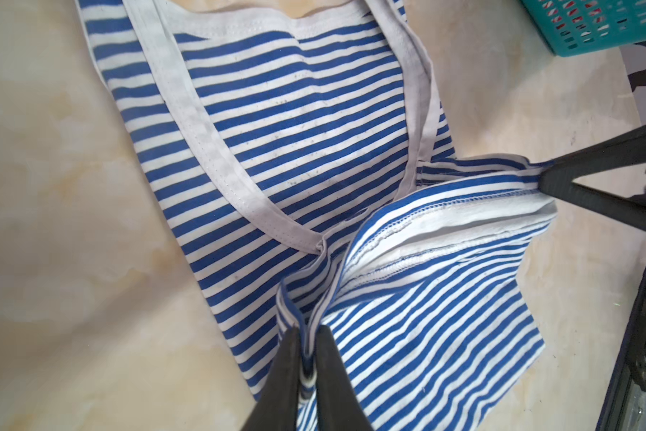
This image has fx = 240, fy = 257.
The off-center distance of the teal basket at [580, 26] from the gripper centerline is 31.8 cm right.
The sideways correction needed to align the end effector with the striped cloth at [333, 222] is 2.3 cm right.
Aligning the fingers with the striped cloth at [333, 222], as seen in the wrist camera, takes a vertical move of 0.7 cm up.
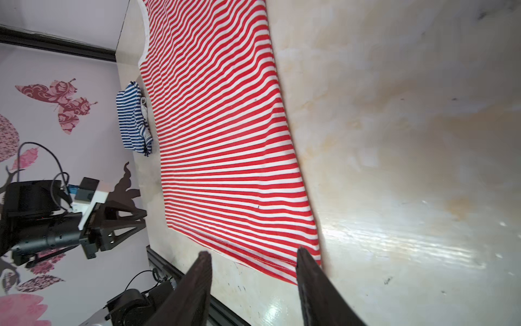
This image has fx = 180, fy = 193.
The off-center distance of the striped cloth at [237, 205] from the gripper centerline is 2.1 cm left.
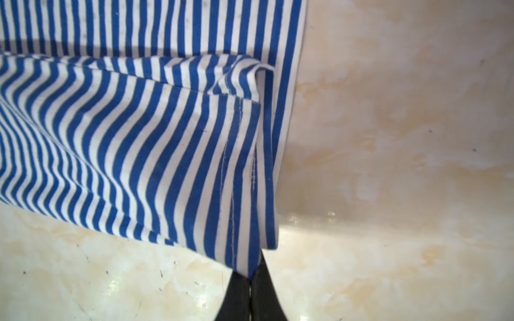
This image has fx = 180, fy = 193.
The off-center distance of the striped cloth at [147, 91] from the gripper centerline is 5.9 cm left.
